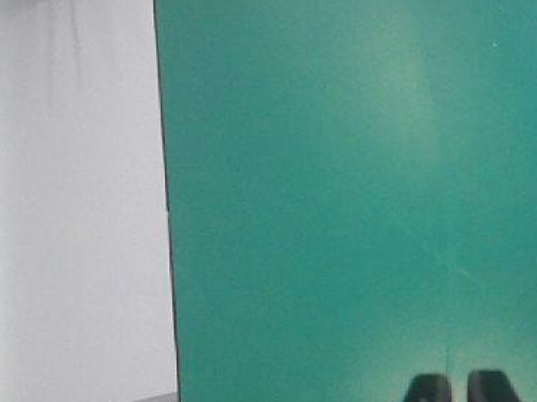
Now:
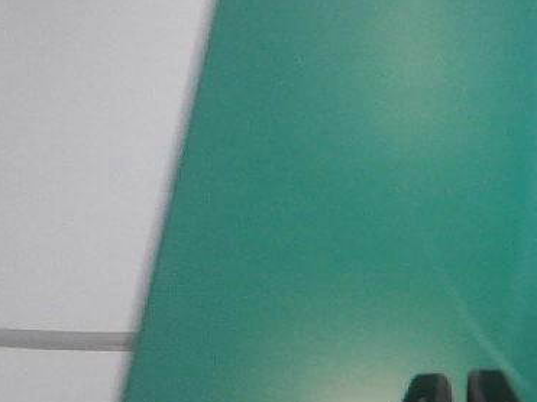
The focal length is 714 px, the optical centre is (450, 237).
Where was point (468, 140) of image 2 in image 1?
[397, 101]
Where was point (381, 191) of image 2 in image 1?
[340, 160]
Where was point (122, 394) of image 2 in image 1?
[180, 369]
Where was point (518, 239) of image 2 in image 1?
[450, 166]
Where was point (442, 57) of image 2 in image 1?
[364, 42]
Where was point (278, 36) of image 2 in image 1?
[239, 63]
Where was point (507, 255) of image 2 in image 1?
[443, 181]
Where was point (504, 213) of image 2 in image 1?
[435, 149]
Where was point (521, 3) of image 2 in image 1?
out of view
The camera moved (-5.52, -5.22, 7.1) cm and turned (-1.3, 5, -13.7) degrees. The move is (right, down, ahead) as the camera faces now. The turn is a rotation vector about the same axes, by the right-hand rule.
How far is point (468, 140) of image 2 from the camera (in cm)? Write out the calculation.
In image 1: (397, 101)
Lens distortion: small
With the camera's turn undone = (397, 101) rotated by (1.3, -5, 13.7) degrees = (370, 67)
Shift in x = 370 - 468 = -98 px
Pixels from centre = 370 - 450 = -80 px
Depth = (focal length * move right - pixels from centre * move ahead) / shift = (714 * (-5.52) - (-80) * 7.1) / (-98) = (-3941.28 - (-568)) / (-98) = -3373.28 / (-98) = 34.4 cm
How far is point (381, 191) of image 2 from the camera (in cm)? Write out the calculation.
In image 1: (340, 160)
Lens distortion: small
With the camera's turn undone = (340, 160) rotated by (1.3, -5, 13.7) degrees = (299, 110)
Shift in x = 299 - 381 = -82 px
Pixels from centre = 299 - 450 = -151 px
Depth = (focal length * move right - pixels from centre * move ahead) / shift = (714 * (-5.52) - (-151) * 7.1) / (-82) = (-3941.28 - (-1072.1)) / (-82) = -2869.18 / (-82) = 35.0 cm
